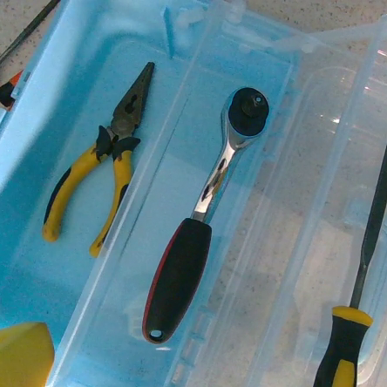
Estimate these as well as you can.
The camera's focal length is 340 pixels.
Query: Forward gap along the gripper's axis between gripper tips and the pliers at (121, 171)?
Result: 18 centimeters
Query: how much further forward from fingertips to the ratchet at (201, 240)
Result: 9 centimeters
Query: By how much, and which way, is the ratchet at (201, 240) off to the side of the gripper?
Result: left: 1 centimeter
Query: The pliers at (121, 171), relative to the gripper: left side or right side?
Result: left
